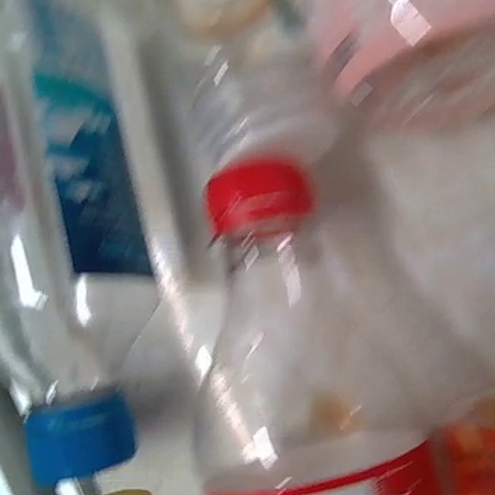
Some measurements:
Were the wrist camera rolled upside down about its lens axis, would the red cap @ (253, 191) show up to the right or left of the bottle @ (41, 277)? Left
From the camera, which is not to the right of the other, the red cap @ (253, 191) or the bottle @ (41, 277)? The bottle
